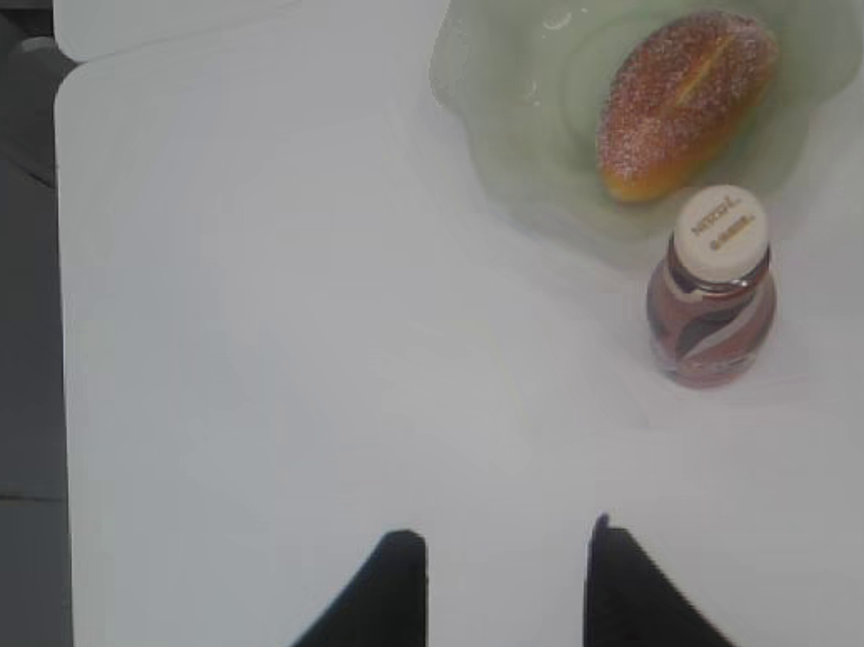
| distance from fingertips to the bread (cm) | 34.8 |
